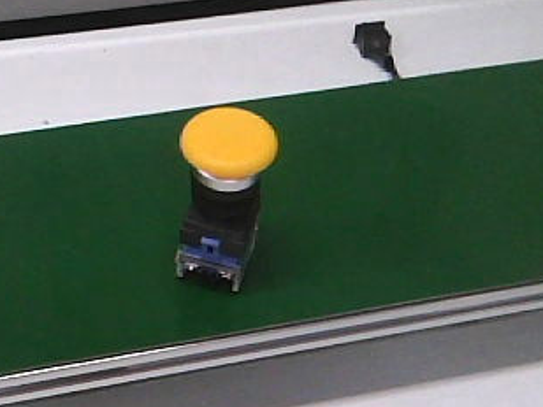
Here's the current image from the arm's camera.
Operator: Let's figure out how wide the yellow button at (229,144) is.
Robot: roughly 37 mm
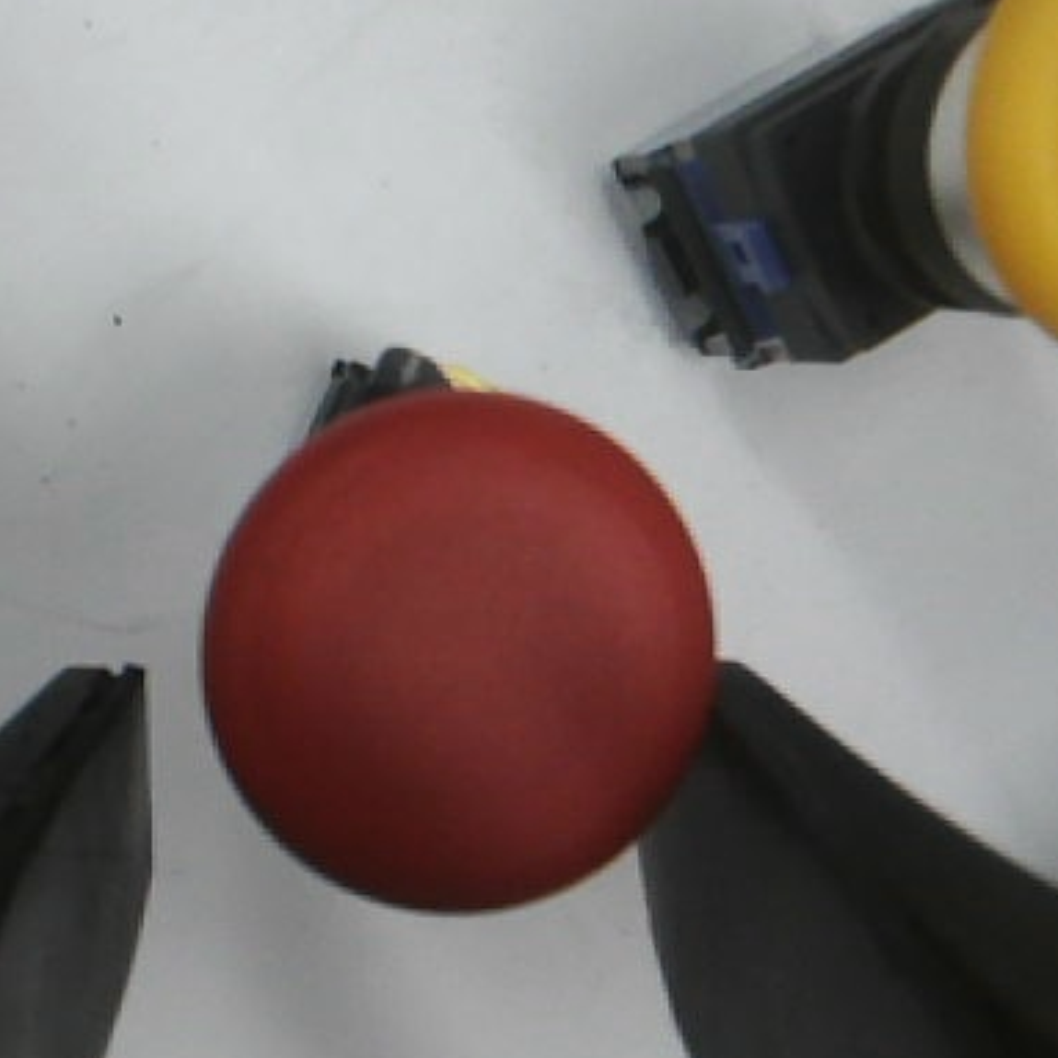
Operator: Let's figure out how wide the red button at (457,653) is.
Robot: roughly 40 mm
